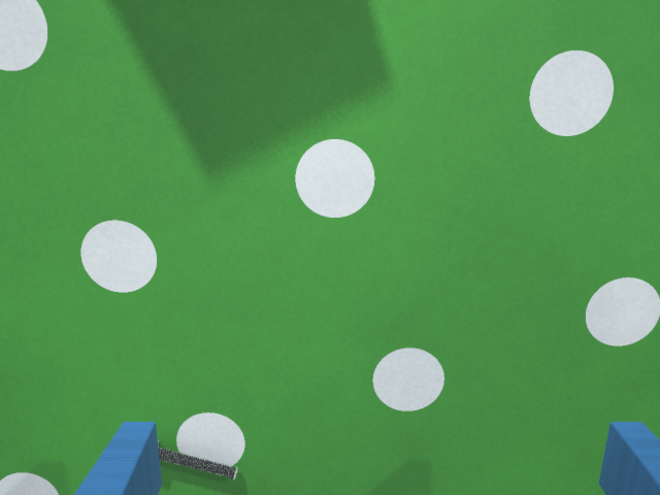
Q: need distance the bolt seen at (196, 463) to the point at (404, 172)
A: around 0.078 metres
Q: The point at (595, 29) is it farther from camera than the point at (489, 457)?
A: no
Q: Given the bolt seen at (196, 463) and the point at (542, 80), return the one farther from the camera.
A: the bolt seen at (196, 463)
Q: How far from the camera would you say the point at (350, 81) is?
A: around 0.107 metres
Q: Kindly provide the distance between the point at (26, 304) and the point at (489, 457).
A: around 0.106 metres
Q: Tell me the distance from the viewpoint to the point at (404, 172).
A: around 0.111 metres
